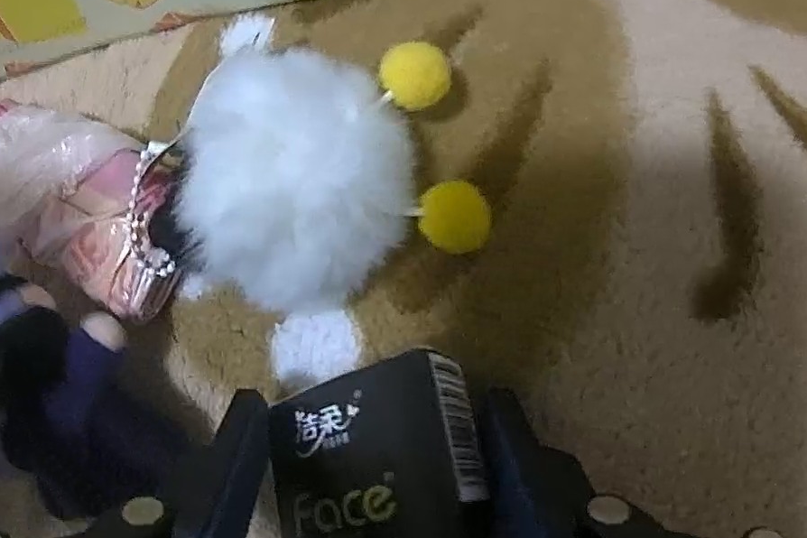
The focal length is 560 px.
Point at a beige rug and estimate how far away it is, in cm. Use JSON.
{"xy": [768, 23], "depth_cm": 11.2}
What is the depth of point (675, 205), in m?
0.112
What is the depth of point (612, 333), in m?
0.111
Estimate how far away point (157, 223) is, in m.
0.131
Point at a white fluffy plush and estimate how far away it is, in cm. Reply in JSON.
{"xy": [296, 195], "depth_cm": 10.5}
